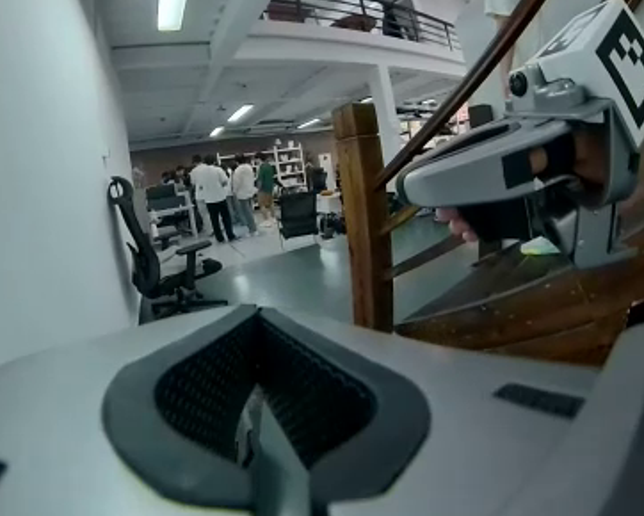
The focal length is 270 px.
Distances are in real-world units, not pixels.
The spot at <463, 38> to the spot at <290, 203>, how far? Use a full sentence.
The spot at <290, 203> lies at a distance from the spot at <463, 38> of about 259.5 cm.
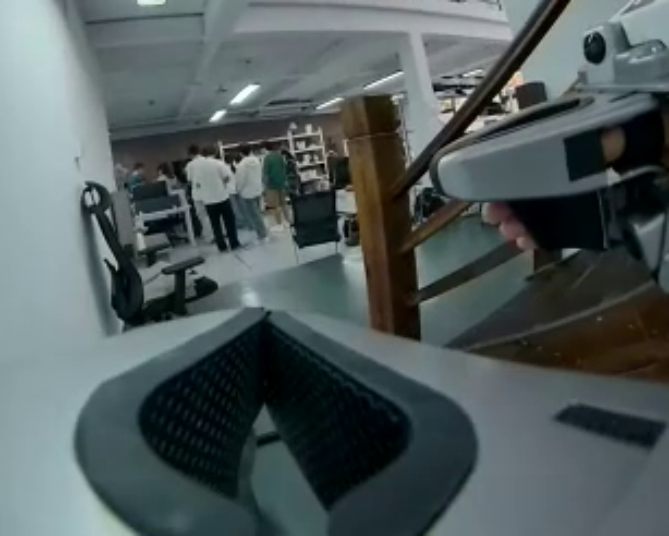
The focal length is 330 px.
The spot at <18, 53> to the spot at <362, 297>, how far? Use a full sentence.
The spot at <362, 297> lies at a distance from the spot at <18, 53> of about 254.3 cm.
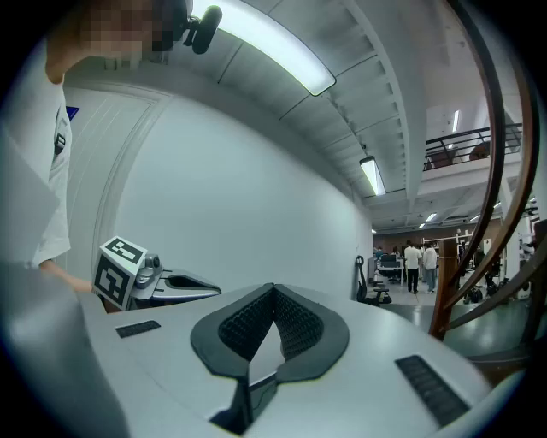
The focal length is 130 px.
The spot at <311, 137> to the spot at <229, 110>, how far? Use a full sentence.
The spot at <229, 110> lies at a distance from the spot at <311, 137> of about 104.5 cm.
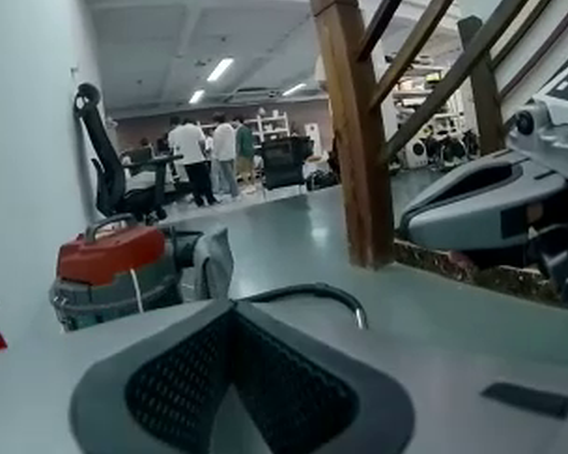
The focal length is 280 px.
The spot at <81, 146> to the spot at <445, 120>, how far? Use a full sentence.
The spot at <445, 120> lies at a distance from the spot at <81, 146> of about 494.2 cm.
